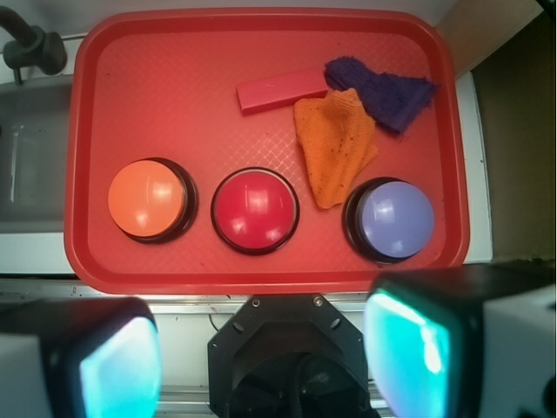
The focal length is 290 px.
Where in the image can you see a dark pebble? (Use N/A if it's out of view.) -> N/A
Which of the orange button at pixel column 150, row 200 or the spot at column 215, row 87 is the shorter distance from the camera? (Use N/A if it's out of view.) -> Should be the orange button at pixel column 150, row 200.
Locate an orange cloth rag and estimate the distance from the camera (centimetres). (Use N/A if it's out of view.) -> column 335, row 144, 25.6 centimetres
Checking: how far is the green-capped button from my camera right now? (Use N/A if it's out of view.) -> N/A
